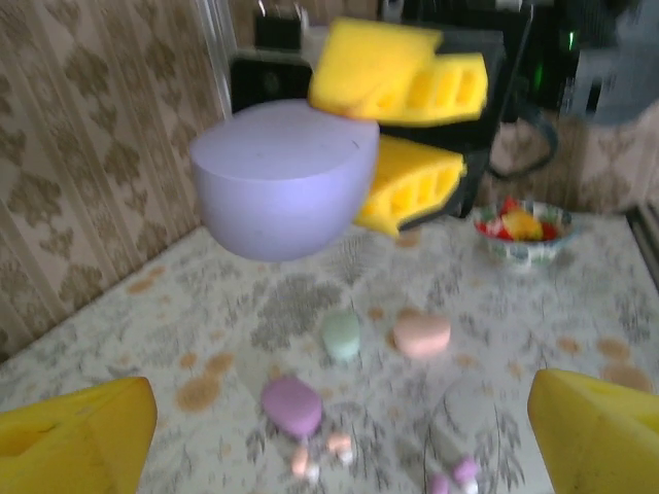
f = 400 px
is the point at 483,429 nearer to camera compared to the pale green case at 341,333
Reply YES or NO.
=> YES.
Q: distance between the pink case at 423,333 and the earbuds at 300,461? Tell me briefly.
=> 16.9cm or so.
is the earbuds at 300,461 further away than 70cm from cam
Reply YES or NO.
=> NO.
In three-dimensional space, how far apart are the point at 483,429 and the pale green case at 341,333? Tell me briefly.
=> I get 15.8cm.
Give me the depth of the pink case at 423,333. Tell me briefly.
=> Approximately 40.4cm.
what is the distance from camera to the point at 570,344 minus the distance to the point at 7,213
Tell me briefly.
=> Approximately -9.0cm.
